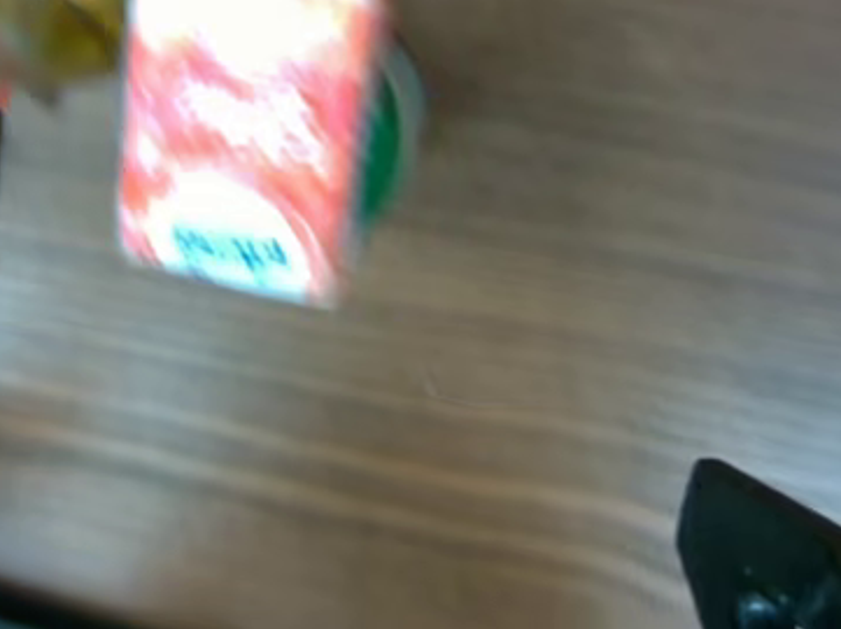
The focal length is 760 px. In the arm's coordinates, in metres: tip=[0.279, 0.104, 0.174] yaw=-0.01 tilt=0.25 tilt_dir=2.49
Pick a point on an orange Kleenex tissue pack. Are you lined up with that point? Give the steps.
Orange Kleenex tissue pack: at (259, 24)
Spot straight below the gripper: (429, 175)
Error right in the picture ≈ -0.029 m
Error up in the picture ≈ 0.055 m
Picture right, in the arm's axes = (cos(yaw), sin(yaw)) = (cos(-0.01), sin(-0.01)) = (1.000, -0.010)
Picture up, in the arm's axes = (-sin(yaw), cos(yaw)) = (0.010, 1.000)
Move = error right * picture right + error up * picture up = -0.029 * (1.000, -0.010) + 0.055 * (0.010, 1.000) = (-0.028, 0.055) m
Goal = tip + move = (0.279, 0.104) + (-0.028, 0.055) = (0.251, 0.159) m
Length of the move = sqrt((-0.028)^2 + 0.055^2) = 0.062 m
Lined up (within 0.02 m)? 0.062 >= 0.02, so no
